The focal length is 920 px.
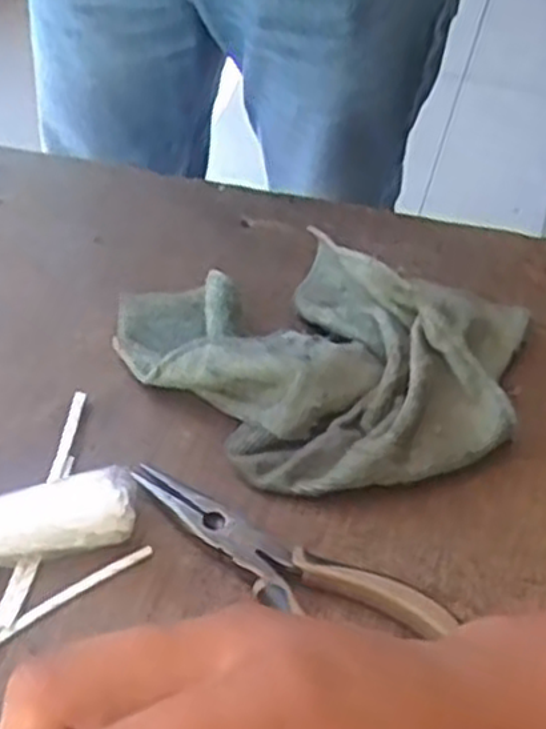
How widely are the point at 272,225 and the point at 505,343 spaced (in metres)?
0.184

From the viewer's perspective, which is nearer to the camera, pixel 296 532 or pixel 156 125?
pixel 296 532

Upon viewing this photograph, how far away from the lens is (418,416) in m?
0.468

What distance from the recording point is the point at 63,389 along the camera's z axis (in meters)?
0.522

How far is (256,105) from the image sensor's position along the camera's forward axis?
838 mm

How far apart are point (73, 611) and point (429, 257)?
33.6 centimetres

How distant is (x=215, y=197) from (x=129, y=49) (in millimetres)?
214

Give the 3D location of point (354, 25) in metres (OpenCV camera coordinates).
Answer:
(0.060, -0.244, 0.701)

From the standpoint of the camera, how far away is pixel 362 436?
1.572 ft

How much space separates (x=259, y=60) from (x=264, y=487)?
1.405 ft

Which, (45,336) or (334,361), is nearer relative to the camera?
(334,361)

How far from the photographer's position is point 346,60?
2.399ft

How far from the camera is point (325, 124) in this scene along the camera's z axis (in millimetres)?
789

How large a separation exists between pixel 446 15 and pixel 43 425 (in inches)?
19.06

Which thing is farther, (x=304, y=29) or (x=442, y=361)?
(x=304, y=29)

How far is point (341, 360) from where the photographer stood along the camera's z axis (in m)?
0.485

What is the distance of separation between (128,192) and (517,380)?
308 millimetres

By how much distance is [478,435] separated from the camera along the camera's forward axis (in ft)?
1.567

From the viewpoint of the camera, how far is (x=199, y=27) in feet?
2.598

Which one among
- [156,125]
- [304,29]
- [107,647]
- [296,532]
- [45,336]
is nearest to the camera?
[107,647]

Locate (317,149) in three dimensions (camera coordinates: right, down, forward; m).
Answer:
(0.039, -0.185, 0.826)

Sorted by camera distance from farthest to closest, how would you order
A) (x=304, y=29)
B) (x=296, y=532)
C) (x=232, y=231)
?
(x=304, y=29) > (x=232, y=231) > (x=296, y=532)

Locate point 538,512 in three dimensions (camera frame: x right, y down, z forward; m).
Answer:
(0.135, 0.075, 0.461)
